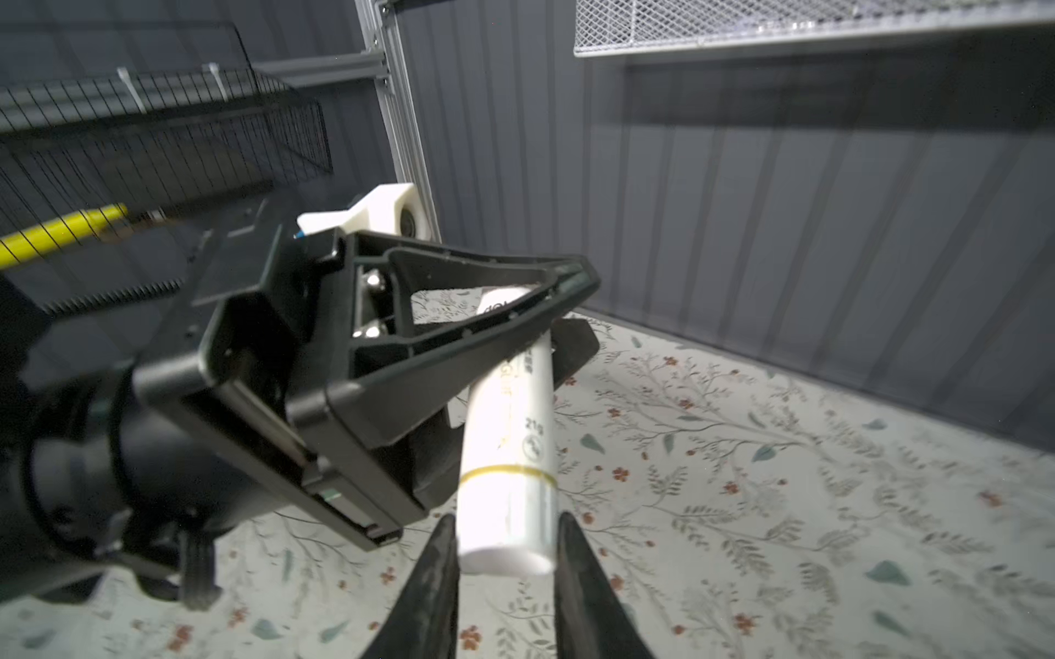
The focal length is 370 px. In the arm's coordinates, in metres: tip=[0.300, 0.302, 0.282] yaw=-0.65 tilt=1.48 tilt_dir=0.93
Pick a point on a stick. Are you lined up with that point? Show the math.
Stick: pixel (508, 433)
Spot straight below the gripper: (504, 532)
Error right in the image: about 0.004 m
Error up in the image: about 0.010 m
Image right, in the arm's axes = (cos(yaw), sin(yaw)) = (cos(-0.65), sin(-0.65)) = (0.796, -0.605)
Image up, in the arm's axes = (-sin(yaw), cos(yaw)) = (0.605, 0.796)
Move = error right * image right + error up * image up = 0.004 * (0.796, -0.605) + 0.010 * (0.605, 0.796) = (0.009, 0.006) m
Target = tip + move = (0.300, 0.302) + (0.009, 0.006) = (0.309, 0.308) m
Distance to move = sqrt(0.009^2 + 0.006^2) = 0.011 m
Lined up (within 0.02 m)? 0.011 < 0.02, so yes
